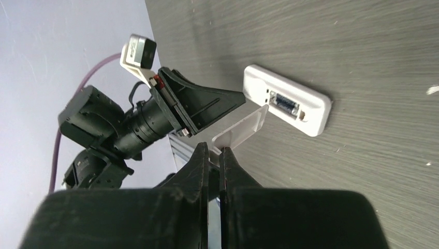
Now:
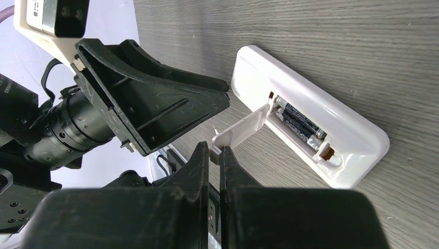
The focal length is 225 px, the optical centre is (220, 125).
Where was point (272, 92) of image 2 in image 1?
[267, 89]
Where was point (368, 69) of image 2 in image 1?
[314, 67]
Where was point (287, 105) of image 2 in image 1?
[277, 94]
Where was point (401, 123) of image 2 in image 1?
[335, 91]
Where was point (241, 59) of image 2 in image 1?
[247, 73]
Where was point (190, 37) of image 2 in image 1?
[208, 66]
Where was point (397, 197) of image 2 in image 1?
[344, 132]
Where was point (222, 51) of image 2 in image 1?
[233, 71]
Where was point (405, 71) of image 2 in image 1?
[329, 65]
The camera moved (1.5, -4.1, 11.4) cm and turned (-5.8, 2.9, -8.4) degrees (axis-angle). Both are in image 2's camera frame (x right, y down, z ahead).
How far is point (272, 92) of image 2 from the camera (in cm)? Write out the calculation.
Match in image 1: (267, 89)
Lens distortion: small
Corrected for the turn = (267, 89) rotated by (5.8, -2.9, 8.4) degrees = (263, 72)
Disparity in y = 72 - 92 = -20 px
Pixels from centre = 72 - 125 = -53 px
Depth = (focal length * move down - pixels from centre * move ahead) / disparity = (225 * (-4.1) - (-53) * 11.4) / (-20) = (-922.5 - (-604.2)) / (-20) = -318.3 / (-20) = 15.9 cm
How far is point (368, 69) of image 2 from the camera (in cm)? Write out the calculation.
Match in image 1: (314, 67)
Lens distortion: small
Corrected for the turn = (314, 67) rotated by (5.8, -2.9, 8.4) degrees = (312, 57)
Disparity in x = 312 - 368 = -56 px
Pixels from centre = 312 - 220 = 92 px
Depth = (focal length * move right - pixels from centre * move ahead) / disparity = (225 * 1.5 - 92 * 11.4) / (-56) = (337.5 - 1048.8) / (-56) = -711.3 / (-56) = 12.7 cm
